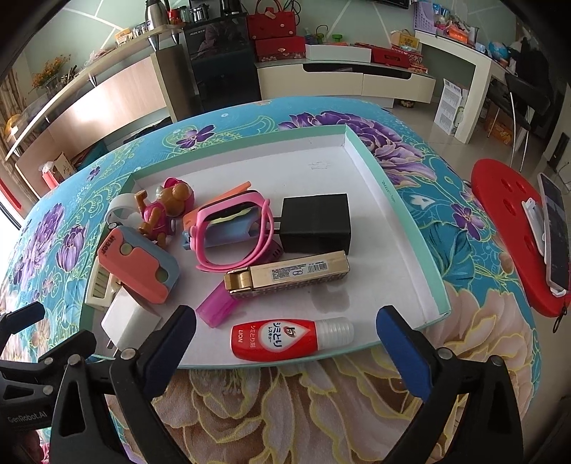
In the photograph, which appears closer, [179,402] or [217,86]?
[179,402]

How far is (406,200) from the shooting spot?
0.190m

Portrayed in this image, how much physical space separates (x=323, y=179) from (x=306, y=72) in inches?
46.41

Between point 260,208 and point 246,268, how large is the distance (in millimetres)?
45

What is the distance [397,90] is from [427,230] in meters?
1.544

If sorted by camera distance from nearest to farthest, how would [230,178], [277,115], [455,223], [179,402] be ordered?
[179,402] → [455,223] → [230,178] → [277,115]

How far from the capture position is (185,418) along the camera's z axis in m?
0.107

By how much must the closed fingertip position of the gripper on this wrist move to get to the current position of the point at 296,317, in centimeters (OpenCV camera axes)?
(0.7, 1.3, 1.5)

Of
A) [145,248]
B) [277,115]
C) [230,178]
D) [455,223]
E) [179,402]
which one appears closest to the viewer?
[179,402]

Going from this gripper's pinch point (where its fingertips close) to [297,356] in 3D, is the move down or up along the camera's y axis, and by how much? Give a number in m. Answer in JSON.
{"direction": "down", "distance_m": 0.029}

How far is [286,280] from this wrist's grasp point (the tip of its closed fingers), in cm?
1.6

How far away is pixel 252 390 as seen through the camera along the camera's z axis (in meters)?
0.120

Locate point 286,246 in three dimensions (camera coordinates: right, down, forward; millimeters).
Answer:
(1, 1, 165)

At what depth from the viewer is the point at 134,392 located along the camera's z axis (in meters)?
0.044

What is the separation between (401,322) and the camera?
86 mm

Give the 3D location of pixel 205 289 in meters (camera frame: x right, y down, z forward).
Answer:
(-0.063, 0.035, 0.162)

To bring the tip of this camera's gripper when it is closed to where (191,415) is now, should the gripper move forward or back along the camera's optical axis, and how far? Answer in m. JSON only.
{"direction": "back", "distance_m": 0.020}

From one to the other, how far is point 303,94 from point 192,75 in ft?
2.492

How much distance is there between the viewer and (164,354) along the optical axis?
0.070m

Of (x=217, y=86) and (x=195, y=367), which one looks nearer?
(x=195, y=367)

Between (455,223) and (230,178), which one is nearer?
(455,223)

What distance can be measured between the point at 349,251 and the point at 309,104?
11.60 inches

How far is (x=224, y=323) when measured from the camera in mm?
147

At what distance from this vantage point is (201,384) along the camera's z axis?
4.86 inches

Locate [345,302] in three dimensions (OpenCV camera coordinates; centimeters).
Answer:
(4.3, 4.0, 14.6)

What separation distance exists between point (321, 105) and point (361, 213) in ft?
0.812

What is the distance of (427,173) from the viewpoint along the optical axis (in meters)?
0.212
